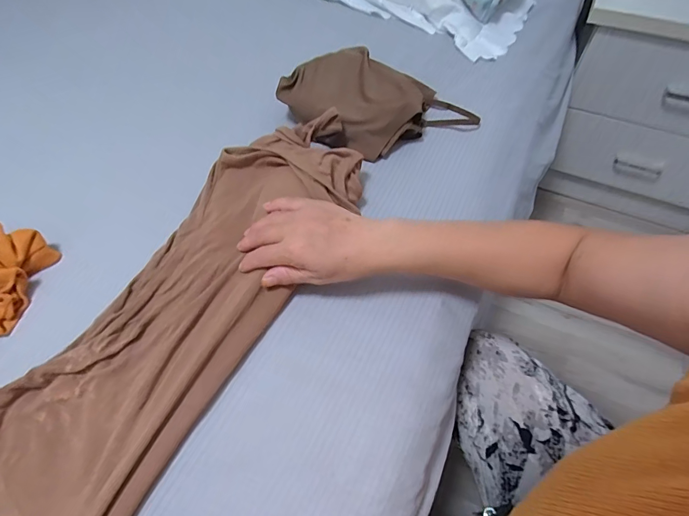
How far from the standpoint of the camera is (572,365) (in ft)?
2.779

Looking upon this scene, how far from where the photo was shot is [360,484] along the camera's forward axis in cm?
34.0

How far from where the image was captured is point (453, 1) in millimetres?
670

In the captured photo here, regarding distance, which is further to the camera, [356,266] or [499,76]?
[499,76]

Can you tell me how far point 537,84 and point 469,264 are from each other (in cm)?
45.0

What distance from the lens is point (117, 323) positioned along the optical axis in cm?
37.9

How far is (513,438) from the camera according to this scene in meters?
0.471

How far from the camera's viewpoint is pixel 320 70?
520 mm

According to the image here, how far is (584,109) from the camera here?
899 millimetres

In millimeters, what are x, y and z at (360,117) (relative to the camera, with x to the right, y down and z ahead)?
(21, -183, 511)

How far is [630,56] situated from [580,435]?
0.740 meters

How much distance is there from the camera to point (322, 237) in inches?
14.53

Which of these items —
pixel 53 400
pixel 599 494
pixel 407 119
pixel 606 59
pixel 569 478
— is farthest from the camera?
pixel 606 59

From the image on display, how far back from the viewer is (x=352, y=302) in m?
0.423

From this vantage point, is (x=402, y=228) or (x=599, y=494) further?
(x=402, y=228)

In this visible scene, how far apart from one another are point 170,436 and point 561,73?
2.679 ft

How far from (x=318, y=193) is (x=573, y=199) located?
95.6 cm

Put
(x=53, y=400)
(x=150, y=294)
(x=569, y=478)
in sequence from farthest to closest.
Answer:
(x=150, y=294) → (x=53, y=400) → (x=569, y=478)

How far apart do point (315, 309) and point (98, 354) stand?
206 millimetres

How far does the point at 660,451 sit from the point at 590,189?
99.1 cm

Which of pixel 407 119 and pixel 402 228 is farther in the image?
pixel 407 119

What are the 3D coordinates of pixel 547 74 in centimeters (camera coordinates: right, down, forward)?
(34.7, -31.3, 67.2)

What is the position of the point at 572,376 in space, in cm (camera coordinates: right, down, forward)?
(48.8, 25.3, 84.2)
